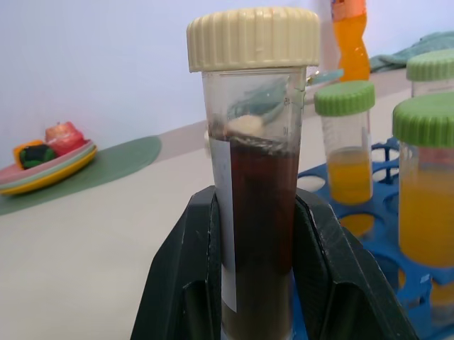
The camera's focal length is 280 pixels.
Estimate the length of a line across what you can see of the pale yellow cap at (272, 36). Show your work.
Actual size ≈ 3.3 cm
Opposite edges: (187, 41), (319, 34)
Apparent size = √((319 - 187)² + (41 - 34)²) = 132 px
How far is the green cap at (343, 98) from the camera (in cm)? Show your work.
Actual size ≈ 3.2 cm
Opposite edges: (314, 102), (374, 95)
Apparent size = √((374 - 314)² + (102 - 95)²) = 60 px
Depth = focal length · actual size / apparent size = 280 · 3.2 / 60 = 14.9 cm
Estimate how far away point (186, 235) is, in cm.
6.8
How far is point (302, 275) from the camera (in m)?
0.073
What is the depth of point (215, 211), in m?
0.080
